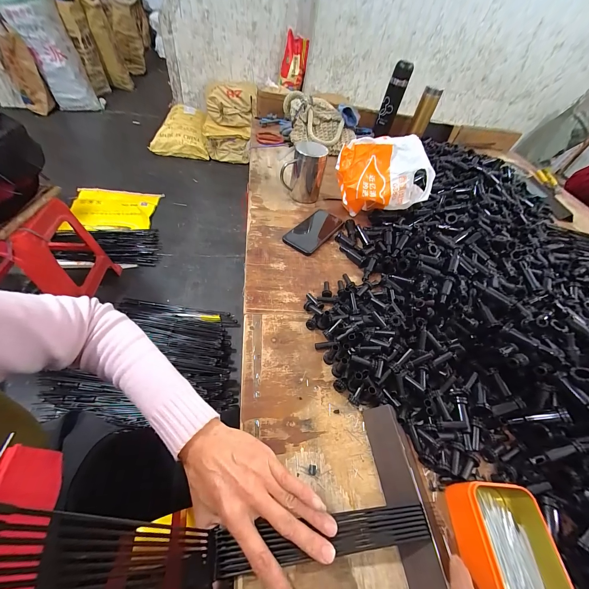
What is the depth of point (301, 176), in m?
0.594
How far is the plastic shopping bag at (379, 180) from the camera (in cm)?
59.7
